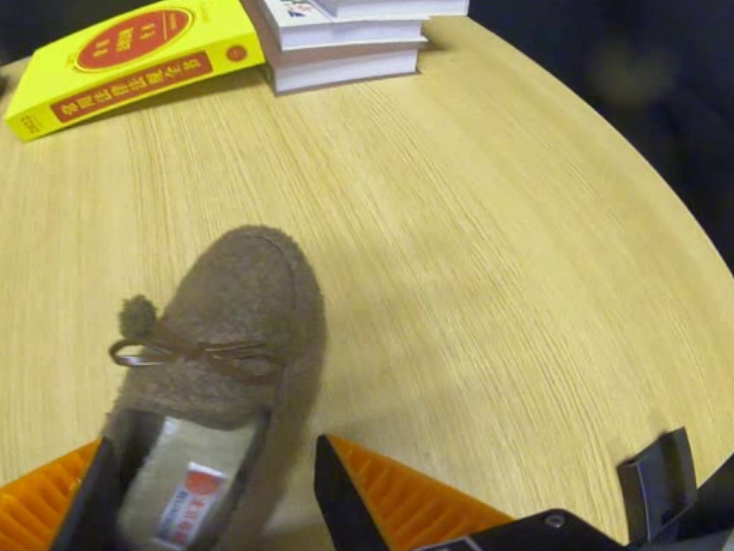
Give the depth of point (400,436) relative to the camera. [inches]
That's 9.6 in.
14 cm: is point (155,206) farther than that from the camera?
yes
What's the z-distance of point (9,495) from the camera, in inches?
Depth: 3.2 in.
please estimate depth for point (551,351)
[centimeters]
Roughly 28.3 cm from the viewpoint.
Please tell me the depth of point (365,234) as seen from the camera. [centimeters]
Around 32.1 cm.
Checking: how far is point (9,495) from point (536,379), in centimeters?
My estimate is 27.3 cm.
